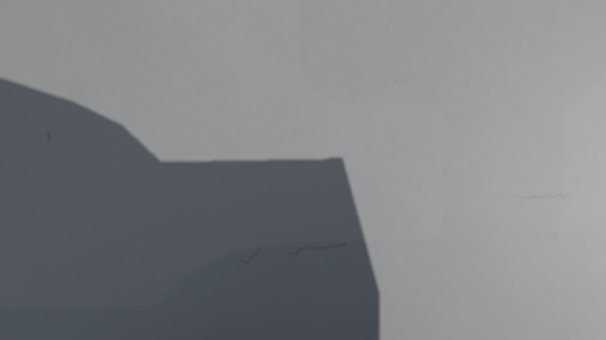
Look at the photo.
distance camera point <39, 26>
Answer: 0.157 m
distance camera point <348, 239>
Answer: 0.165 m
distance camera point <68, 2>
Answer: 0.157 m
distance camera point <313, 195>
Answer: 0.163 m
